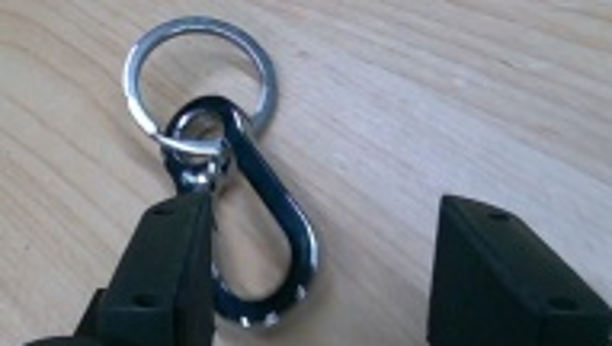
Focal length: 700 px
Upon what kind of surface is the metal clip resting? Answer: On a light wooden surface
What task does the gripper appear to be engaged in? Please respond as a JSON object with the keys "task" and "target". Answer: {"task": "approaching an object, apparently to pick it up", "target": "carabiner clip with a key ring"}
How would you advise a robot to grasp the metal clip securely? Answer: Close the jaws across its narrow body
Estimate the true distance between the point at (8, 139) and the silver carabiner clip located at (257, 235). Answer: 6.3 cm.
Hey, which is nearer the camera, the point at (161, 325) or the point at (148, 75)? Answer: The point at (161, 325).
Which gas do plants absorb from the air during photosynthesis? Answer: Carbon dioxide
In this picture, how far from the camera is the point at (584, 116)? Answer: 12.8 cm.
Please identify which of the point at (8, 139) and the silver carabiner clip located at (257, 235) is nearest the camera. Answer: The silver carabiner clip located at (257, 235).
